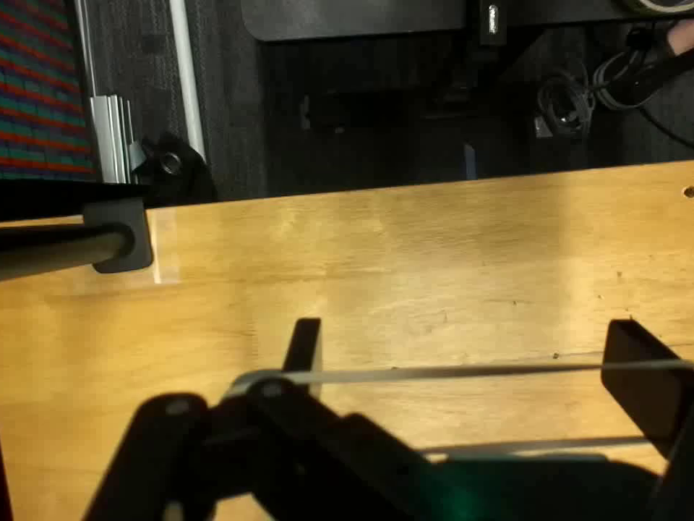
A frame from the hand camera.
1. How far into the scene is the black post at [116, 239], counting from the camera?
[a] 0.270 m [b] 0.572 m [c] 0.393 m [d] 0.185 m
[c] 0.393 m
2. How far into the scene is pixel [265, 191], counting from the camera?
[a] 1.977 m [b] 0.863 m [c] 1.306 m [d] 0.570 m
[c] 1.306 m
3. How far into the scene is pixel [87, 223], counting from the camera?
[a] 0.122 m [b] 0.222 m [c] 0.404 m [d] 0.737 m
[c] 0.404 m
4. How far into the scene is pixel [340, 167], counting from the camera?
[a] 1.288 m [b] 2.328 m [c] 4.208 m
[a] 1.288 m
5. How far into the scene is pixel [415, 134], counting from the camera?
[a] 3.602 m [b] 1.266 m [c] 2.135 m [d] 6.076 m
[b] 1.266 m
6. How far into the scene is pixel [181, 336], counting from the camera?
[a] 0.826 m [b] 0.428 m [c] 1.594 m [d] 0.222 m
[b] 0.428 m
